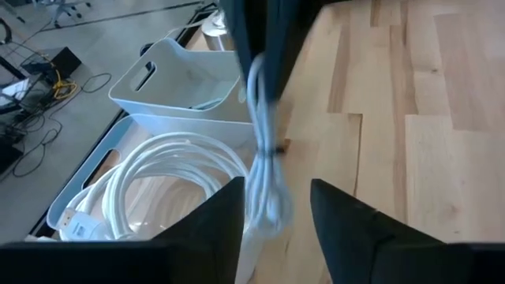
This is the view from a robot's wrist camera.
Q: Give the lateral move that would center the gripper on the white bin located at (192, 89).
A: left 4.6 in
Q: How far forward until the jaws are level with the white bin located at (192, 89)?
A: 13.4 in
